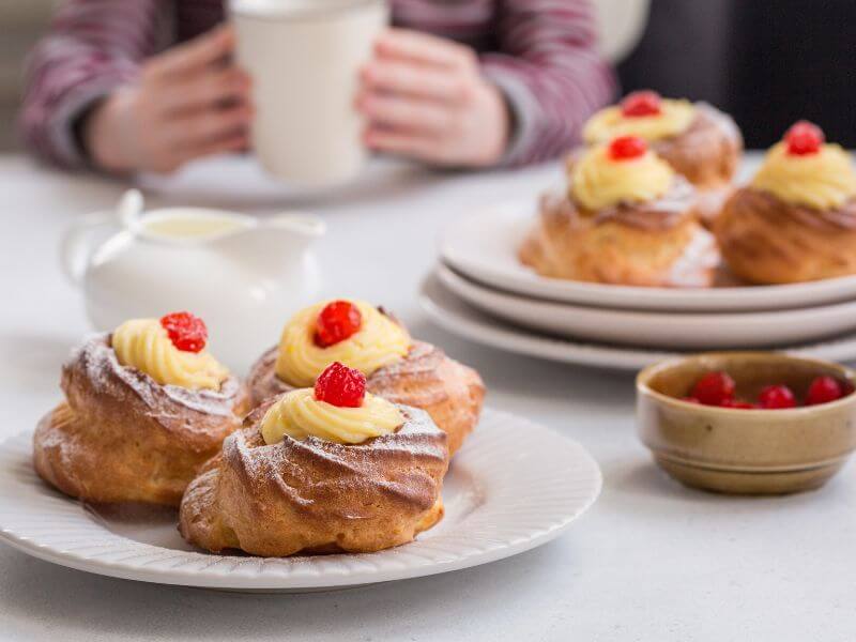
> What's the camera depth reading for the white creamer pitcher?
33.0 inches
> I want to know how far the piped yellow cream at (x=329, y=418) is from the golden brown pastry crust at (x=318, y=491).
0.9 inches
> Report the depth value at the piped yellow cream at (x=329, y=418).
25.3 inches
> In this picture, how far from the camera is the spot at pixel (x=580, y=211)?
35.1 inches
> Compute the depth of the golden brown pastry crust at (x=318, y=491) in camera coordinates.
25.0 inches
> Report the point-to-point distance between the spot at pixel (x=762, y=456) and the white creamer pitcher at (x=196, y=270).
10.2 inches
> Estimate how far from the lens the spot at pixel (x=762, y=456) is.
27.9 inches
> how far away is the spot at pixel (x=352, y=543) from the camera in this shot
25.1 inches
